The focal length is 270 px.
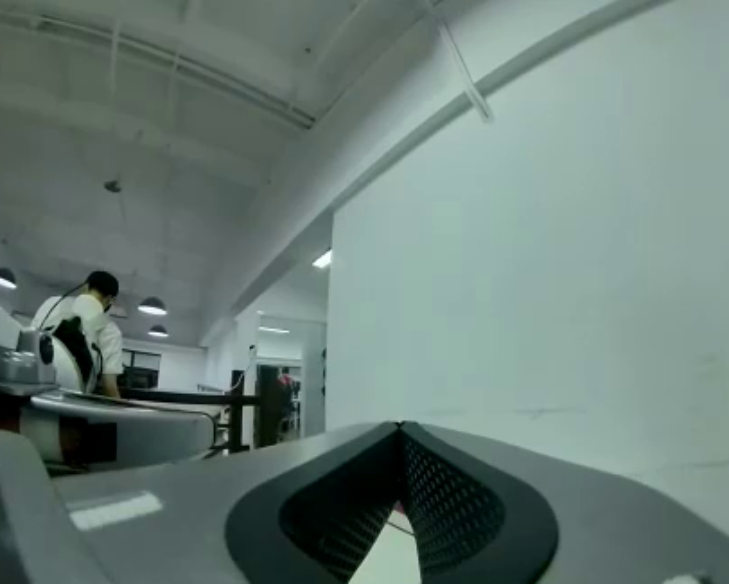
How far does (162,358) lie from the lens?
5594 millimetres

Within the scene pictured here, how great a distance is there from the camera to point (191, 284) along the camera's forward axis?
203.34 inches

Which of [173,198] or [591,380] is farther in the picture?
[173,198]

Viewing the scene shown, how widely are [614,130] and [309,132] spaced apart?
251.5 cm

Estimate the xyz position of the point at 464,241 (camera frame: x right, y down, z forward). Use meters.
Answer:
(0.306, -0.158, 0.788)

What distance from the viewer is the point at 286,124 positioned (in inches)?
91.35

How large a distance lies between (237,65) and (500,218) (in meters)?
2.313

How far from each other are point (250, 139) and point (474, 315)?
3.057 meters

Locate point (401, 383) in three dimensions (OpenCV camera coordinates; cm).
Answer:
(12.1, 31.5, 89.0)

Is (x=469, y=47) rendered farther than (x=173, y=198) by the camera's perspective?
No

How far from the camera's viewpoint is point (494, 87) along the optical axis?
774mm

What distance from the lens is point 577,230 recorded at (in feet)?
1.673

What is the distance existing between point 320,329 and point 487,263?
4.788m

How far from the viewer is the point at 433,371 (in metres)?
0.787

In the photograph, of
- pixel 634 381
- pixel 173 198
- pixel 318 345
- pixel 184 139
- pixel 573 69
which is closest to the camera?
pixel 634 381

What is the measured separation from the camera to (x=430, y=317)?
844 millimetres

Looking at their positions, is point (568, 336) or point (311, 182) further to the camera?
point (311, 182)

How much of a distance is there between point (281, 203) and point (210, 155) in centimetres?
134.4

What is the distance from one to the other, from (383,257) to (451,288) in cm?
39.4

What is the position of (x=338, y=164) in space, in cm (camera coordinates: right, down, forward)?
(-17.6, -79.7, 161.3)

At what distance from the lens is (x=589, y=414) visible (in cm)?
41.4

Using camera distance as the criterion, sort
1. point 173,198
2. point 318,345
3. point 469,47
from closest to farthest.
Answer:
point 469,47, point 173,198, point 318,345

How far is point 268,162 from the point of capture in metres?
3.036
